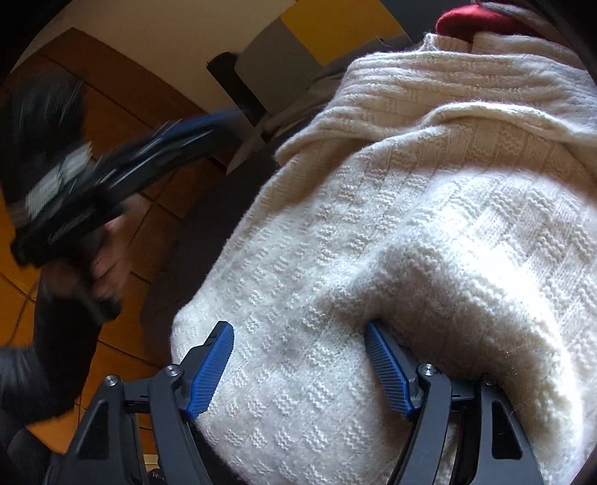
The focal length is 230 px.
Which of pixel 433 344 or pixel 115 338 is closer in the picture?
pixel 433 344

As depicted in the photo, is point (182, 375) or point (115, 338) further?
point (115, 338)

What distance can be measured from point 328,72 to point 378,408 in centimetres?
94.0

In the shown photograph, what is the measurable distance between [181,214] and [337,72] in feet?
3.367

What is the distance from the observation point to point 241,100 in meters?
1.036

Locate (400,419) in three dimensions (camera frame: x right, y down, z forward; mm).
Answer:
(45, 72, 73)

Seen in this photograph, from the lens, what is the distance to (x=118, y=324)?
0.781 m

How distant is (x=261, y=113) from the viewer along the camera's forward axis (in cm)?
105.3

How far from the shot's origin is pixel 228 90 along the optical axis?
3.318 ft

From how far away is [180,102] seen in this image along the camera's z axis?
1.072m

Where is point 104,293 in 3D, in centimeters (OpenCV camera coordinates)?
(-15.9, 3.2, 13.7)

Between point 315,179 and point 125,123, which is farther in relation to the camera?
point 125,123

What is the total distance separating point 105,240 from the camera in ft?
0.425

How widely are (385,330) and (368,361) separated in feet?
0.060

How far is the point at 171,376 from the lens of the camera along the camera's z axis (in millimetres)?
66

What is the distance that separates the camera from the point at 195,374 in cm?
7.1

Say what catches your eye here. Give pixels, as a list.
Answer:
- wooden floor [111,111]

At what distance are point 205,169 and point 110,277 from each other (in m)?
1.304
